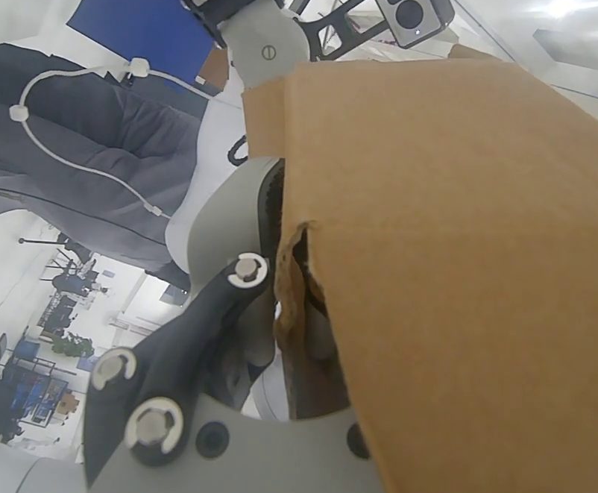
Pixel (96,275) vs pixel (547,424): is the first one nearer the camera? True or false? false
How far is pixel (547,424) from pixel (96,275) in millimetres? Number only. 5309
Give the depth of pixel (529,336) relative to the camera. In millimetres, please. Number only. 62
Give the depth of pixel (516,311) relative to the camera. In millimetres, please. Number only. 63
